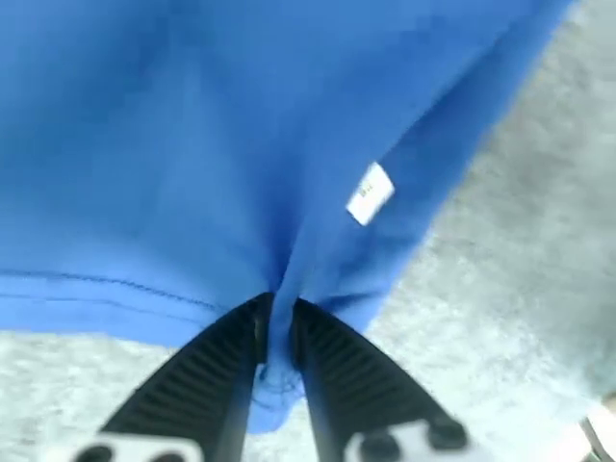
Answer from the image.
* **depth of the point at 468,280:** 16.2 cm.
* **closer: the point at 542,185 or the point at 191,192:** The point at 191,192.
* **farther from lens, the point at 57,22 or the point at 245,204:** The point at 245,204.
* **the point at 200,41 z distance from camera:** 10.3 cm.
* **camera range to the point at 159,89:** 10.6 cm.
